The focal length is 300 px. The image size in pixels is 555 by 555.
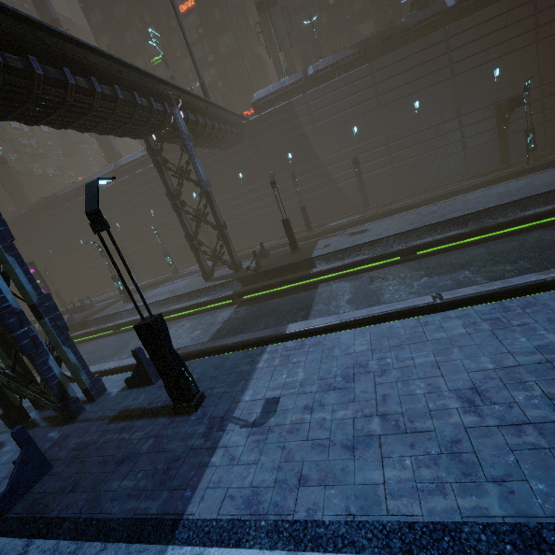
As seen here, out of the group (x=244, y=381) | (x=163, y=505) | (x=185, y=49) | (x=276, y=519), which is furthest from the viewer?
(x=185, y=49)

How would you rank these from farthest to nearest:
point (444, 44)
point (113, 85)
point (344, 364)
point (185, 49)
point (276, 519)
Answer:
point (185, 49), point (444, 44), point (113, 85), point (344, 364), point (276, 519)

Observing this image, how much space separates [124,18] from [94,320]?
41199mm

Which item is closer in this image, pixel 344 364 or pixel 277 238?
pixel 344 364

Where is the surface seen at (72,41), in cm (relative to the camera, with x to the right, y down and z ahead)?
(-795, -912, 1195)

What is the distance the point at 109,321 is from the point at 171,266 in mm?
10230

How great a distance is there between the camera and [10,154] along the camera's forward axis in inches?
2225

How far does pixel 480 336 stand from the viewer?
6.19 metres

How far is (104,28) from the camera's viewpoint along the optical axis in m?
40.1

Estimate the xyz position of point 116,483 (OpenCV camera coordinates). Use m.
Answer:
(-3.17, 4.06, 5.82)

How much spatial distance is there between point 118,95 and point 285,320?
12987 mm

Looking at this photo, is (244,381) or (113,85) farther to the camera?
(113,85)

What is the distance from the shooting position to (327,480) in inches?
171

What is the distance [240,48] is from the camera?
38.4m

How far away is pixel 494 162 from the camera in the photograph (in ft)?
87.8

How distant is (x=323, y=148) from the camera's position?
97.5ft

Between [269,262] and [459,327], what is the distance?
15.5 metres

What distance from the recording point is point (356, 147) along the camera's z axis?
28.8 meters

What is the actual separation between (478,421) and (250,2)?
195ft

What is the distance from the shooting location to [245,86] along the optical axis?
39808 mm

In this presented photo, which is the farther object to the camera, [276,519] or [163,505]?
[163,505]

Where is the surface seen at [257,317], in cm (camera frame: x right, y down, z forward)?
(-100, 202, 1496)

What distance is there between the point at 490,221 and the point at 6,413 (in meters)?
20.5
